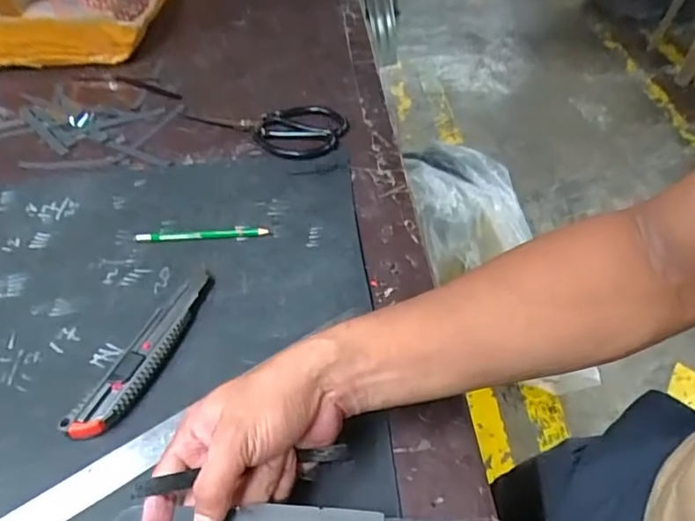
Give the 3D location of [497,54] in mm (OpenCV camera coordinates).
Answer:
(685, -943, 2529)

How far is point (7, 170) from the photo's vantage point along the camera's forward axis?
0.700 meters

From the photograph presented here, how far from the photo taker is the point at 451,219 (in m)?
1.410

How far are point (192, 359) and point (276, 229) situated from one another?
167 mm

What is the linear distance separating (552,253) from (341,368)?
0.540 feet

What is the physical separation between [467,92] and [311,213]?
6.077ft

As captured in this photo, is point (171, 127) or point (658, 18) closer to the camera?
point (171, 127)

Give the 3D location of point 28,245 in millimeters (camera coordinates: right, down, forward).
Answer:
(-338, -15, 587)

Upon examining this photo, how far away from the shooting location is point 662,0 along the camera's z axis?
2.370 m

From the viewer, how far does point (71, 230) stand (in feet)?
1.982

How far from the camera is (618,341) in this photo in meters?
0.368

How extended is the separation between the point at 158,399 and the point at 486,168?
4.356 feet

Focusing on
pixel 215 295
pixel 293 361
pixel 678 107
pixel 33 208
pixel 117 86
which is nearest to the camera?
pixel 293 361

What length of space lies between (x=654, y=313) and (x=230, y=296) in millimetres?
344

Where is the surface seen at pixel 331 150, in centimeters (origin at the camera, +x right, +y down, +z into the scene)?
(-1.9, -13.2, 65.9)

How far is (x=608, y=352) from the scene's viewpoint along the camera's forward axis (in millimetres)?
372

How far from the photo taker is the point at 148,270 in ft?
1.774

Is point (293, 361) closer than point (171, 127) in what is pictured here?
Yes

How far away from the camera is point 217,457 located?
0.321 meters

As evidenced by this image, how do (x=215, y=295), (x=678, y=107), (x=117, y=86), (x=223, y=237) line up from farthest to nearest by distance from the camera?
(x=678, y=107) → (x=117, y=86) → (x=223, y=237) → (x=215, y=295)

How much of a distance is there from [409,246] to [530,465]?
0.255m

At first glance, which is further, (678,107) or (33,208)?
(678,107)

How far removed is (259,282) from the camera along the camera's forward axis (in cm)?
52.5
